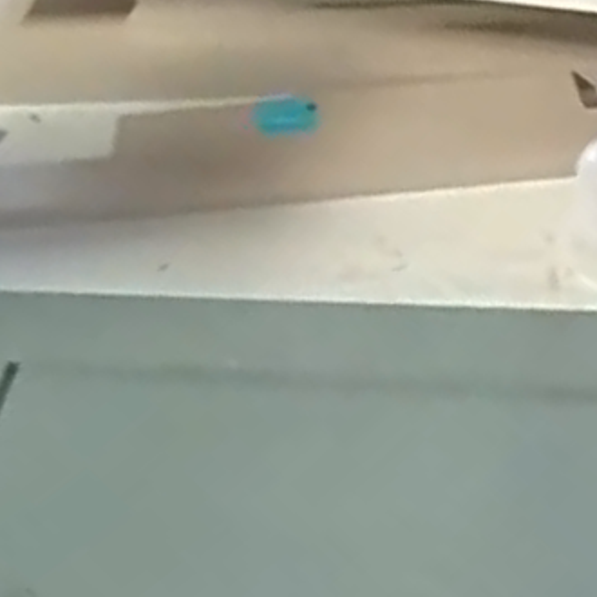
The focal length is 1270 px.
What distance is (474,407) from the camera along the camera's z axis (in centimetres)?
65.9

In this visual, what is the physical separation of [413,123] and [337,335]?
21.8cm

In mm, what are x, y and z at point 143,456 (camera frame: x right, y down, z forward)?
(-80, 82, 650)

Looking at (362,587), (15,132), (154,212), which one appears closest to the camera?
(362,587)

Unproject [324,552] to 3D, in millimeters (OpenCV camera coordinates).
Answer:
(12, 121, 601)

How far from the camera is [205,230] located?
82.8 cm

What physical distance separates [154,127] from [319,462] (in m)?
0.350

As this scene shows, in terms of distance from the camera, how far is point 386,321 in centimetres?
74.1

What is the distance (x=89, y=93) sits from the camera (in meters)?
0.980

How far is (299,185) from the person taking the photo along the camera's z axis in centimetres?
85.8

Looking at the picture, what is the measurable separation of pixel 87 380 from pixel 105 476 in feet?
0.235

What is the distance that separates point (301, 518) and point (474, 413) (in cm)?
11.0

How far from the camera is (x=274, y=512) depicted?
2.022ft

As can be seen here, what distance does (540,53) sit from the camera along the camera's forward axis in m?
0.905

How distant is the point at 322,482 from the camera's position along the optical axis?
629 millimetres

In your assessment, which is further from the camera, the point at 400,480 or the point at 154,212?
the point at 154,212

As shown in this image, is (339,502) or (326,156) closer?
(339,502)

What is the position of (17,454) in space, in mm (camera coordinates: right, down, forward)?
(-148, 82, 659)

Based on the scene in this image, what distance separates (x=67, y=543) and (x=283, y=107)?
0.398 m

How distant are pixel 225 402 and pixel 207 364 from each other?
0.047 meters

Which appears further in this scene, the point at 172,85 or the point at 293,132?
the point at 172,85

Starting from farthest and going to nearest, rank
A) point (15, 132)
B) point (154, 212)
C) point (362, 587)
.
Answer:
point (15, 132) → point (154, 212) → point (362, 587)

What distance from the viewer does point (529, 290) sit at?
0.759 meters
